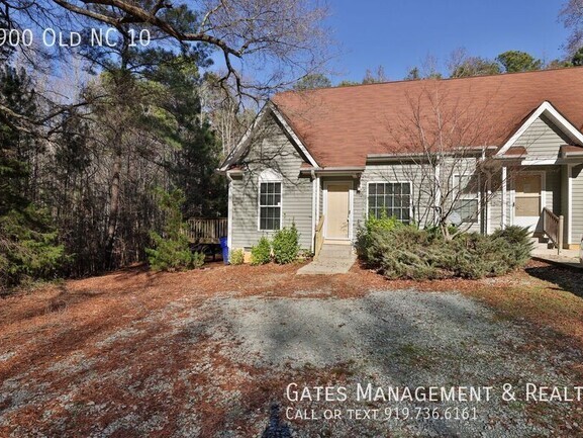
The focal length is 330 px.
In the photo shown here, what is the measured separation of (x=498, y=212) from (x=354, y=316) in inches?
312

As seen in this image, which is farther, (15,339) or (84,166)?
(84,166)

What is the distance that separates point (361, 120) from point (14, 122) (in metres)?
11.7

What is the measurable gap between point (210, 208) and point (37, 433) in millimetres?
16458

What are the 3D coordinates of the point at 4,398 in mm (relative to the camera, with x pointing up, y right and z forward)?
(-1959, -3145, 3619)

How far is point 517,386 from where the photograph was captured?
3428 millimetres

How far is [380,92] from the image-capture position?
14949 mm

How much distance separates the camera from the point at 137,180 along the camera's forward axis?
1922 cm

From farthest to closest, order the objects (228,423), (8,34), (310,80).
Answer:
(310,80) → (8,34) → (228,423)

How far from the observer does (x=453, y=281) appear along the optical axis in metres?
8.07

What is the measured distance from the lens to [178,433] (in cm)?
284

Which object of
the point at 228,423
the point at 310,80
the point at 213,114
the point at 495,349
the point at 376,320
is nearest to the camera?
the point at 228,423

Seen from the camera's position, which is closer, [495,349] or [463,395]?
[463,395]

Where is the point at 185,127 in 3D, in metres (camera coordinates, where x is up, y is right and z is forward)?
(4.89, -5.70, 17.84)

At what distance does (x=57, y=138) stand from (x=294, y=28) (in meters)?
9.32

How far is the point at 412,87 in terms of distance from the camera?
14.5 metres

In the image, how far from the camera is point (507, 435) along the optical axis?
108 inches

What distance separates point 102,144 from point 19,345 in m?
9.53

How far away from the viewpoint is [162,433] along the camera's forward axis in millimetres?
2854

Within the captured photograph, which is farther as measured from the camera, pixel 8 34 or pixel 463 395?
pixel 8 34

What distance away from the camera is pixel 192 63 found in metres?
14.0

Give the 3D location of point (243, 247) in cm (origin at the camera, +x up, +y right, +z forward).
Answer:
(-108, -186, 1275)

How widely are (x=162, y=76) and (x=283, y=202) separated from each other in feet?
26.1
